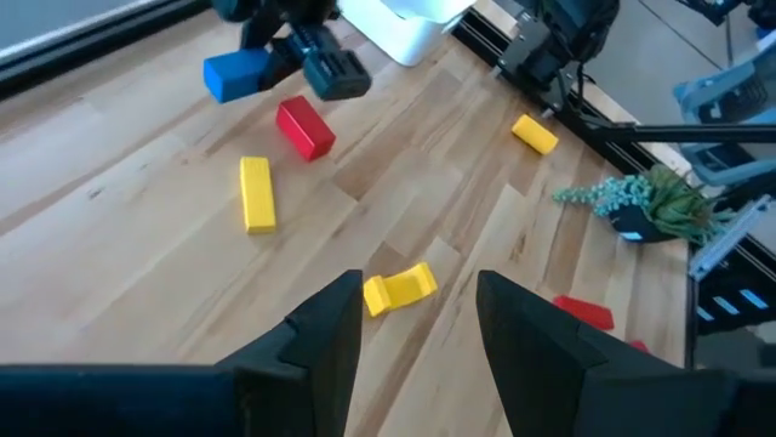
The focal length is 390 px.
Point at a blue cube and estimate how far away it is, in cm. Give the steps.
Location: (233, 68)
Opposite edges: (205, 83), (264, 68)
Size in pixels = √((264 - 205)² + (83 - 68)²) = 61 px
True size ≈ 5.4 cm
Depth = focal length × true size / size in pixels = 390 × 5.4 / 61 = 34.5 cm
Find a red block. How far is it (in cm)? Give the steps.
Location: (306, 129)
Opposite edges: (283, 102), (324, 153)
Size in pixels = √((324 - 283)² + (153 - 102)²) = 65 px
True size ≈ 6.5 cm
Depth = focal length × true size / size in pixels = 390 × 6.5 / 65 = 39.0 cm
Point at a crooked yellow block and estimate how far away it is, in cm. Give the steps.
Location: (394, 291)
Opposite edges: (395, 275), (405, 305)
Size in pixels = √((405 - 395)² + (305 - 275)²) = 32 px
True size ≈ 3.0 cm
Depth = focal length × true size / size in pixels = 390 × 3.0 / 32 = 36.6 cm
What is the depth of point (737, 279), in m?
0.68
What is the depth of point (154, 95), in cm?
37.5
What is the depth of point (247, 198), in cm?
35.3
